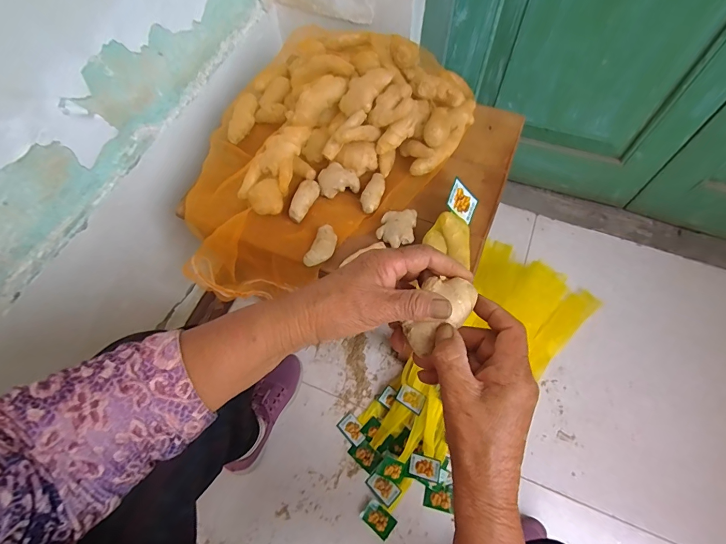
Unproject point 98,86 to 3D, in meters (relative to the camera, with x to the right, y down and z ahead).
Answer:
(-0.342, -0.240, 0.489)

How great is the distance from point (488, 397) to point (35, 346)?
61.5 cm

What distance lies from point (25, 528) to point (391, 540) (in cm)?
64.7

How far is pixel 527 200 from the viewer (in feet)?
3.64

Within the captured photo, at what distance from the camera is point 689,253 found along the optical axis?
3.386 ft

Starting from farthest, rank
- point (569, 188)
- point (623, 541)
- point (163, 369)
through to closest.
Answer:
point (569, 188) → point (623, 541) → point (163, 369)

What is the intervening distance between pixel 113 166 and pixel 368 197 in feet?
1.24

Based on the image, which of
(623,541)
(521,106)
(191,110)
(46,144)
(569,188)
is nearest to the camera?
(46,144)

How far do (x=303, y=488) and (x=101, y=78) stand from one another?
770 millimetres

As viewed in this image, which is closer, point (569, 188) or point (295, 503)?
point (295, 503)

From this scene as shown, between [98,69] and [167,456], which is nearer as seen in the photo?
[167,456]

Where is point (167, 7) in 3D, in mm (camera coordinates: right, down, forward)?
(-279, -377, 540)

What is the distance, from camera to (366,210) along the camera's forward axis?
1.671 feet

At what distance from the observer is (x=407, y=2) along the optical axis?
653 mm

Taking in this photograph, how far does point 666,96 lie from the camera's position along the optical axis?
0.80 metres

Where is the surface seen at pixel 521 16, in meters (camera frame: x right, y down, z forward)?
(0.312, -0.505, 0.747)

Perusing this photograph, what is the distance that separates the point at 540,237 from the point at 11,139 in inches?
41.92

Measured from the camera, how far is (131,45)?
50.9 centimetres

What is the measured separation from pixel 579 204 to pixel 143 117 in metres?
1.09

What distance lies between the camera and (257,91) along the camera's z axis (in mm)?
620

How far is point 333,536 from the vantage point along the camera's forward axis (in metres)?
0.72

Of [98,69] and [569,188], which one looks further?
[569,188]

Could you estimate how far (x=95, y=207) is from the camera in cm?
54.9
